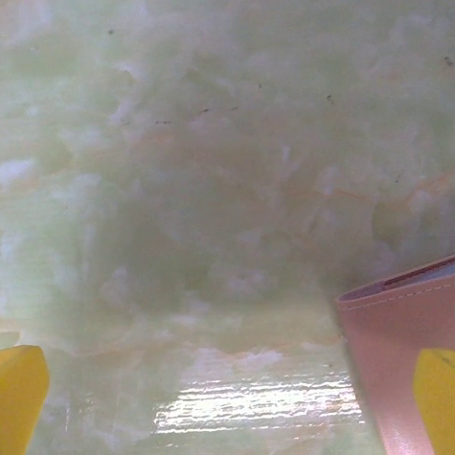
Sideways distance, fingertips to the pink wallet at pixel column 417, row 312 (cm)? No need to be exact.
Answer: 6 cm to the right
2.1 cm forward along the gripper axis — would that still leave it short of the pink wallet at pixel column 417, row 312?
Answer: yep
